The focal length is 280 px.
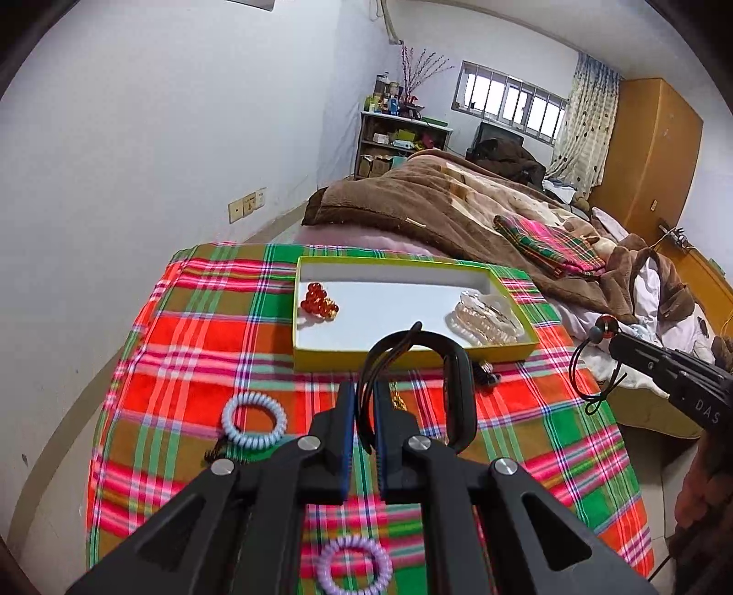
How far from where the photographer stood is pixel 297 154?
51.39 inches

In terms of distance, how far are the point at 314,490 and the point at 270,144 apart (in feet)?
4.462

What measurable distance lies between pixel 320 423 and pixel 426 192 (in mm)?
687

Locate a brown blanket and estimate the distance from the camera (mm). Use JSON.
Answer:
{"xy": [435, 202], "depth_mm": 643}

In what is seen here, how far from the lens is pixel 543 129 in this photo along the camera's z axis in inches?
68.82

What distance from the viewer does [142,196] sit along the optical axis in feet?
1.898

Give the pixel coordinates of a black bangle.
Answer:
(458, 394)

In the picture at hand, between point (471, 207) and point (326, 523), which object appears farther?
point (471, 207)

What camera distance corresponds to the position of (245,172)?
1001 millimetres

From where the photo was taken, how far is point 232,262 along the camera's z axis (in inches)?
14.07

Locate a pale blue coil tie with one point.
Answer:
(253, 419)

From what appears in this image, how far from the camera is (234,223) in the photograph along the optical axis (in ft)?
3.510

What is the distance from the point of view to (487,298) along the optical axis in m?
0.320

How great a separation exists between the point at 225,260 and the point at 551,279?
67.3 centimetres

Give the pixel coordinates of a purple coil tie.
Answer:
(355, 565)

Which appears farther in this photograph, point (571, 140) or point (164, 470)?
point (571, 140)

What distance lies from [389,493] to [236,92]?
1.181 metres

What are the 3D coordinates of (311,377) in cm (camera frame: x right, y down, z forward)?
(-4.5, 5.7, 24.9)

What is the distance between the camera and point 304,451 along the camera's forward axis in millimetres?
71

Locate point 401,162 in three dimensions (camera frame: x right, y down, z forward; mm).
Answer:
(308, -1196, 1973)

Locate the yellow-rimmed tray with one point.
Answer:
[412, 355]

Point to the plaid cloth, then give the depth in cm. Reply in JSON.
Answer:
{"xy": [193, 330], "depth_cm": 26.2}
